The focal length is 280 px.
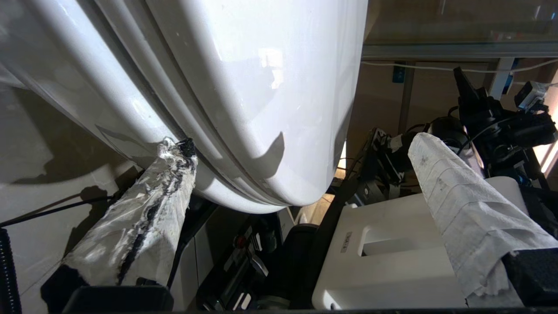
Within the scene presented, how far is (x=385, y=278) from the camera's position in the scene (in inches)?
13.09

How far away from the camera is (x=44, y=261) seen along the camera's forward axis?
0.46 m

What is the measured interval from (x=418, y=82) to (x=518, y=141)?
2.281 feet

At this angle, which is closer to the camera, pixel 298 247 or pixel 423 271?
pixel 423 271

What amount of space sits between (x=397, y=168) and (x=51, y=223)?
0.68m

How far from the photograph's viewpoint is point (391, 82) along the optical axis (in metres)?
1.20

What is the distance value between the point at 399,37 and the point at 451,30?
0.624 feet

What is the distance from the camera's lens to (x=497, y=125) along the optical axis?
0.53m

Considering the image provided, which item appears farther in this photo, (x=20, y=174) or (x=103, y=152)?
(x=103, y=152)

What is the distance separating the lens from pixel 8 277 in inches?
16.23

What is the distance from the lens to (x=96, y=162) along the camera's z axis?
519mm

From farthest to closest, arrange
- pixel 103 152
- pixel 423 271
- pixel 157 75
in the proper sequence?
pixel 103 152 → pixel 423 271 → pixel 157 75

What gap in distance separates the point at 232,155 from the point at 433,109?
1.26m

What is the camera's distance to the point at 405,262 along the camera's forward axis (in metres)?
0.34

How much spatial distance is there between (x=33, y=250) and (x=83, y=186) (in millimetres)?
120

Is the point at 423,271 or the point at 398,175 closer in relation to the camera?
the point at 423,271

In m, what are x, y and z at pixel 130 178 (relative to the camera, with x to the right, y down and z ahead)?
(-0.314, 0.038, 0.587)

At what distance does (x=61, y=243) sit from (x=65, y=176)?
11.7cm

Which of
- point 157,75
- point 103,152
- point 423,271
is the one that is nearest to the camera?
point 157,75

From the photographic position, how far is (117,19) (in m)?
0.09

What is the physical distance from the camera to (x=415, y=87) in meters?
1.17

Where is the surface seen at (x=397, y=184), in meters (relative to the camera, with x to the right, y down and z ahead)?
(0.275, 0.058, 0.672)

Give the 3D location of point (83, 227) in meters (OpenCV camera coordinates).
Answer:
(-0.361, 0.123, 0.513)
